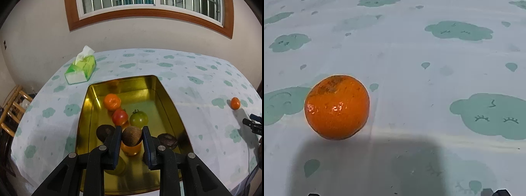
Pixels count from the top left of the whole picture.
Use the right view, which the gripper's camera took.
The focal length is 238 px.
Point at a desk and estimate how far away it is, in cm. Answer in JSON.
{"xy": [486, 55], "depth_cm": 20.1}
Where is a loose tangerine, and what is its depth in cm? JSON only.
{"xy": [336, 106], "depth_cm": 13.3}
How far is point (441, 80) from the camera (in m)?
0.181
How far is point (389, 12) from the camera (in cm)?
27.9
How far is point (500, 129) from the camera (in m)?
0.147
